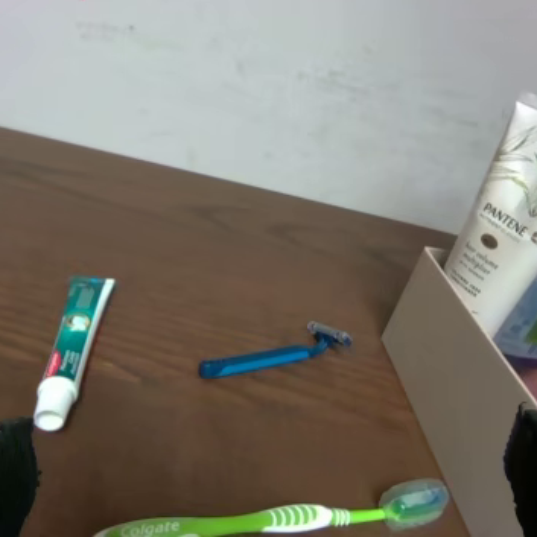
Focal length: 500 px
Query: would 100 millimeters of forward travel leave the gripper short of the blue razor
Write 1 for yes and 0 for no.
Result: 1
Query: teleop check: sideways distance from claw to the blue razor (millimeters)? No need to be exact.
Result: 9 millimeters to the right.
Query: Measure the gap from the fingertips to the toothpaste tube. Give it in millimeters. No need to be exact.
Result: 230 millimeters.
